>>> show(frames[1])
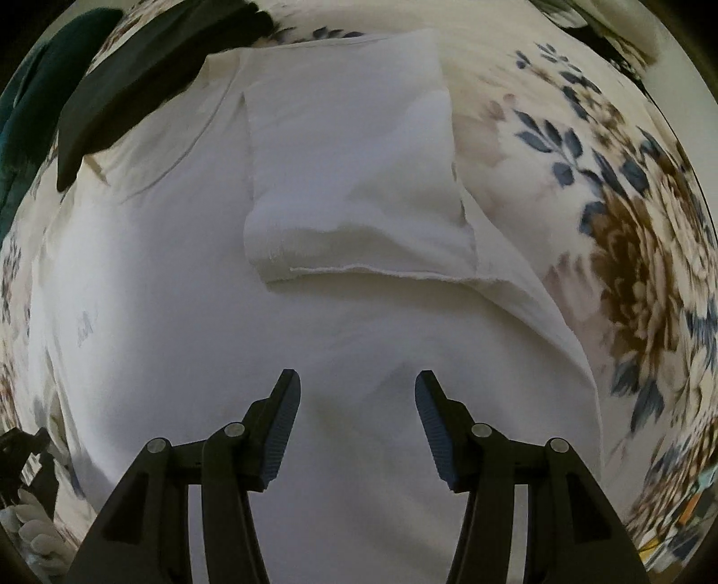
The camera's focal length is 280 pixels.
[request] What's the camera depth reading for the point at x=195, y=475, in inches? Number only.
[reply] 2.1
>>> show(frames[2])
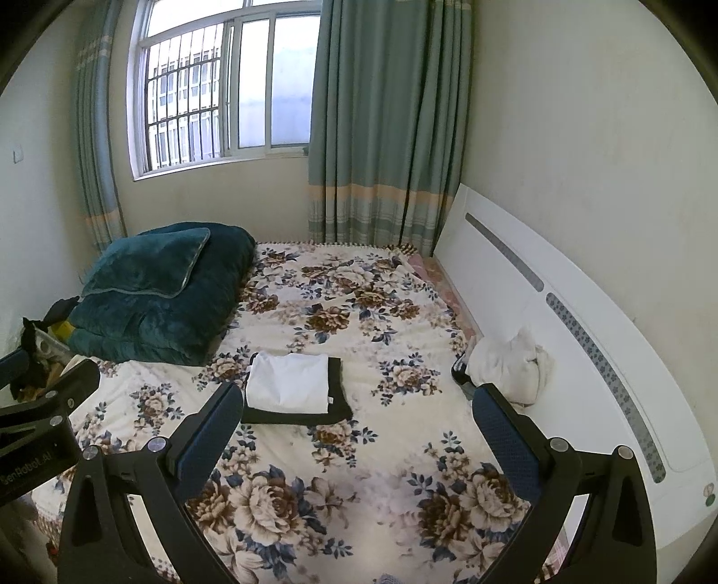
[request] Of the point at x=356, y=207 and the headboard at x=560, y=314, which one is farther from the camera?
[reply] point at x=356, y=207
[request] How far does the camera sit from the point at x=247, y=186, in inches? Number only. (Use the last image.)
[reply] 60.9
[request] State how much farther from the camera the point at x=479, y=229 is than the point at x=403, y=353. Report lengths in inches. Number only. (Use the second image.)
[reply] 12.6
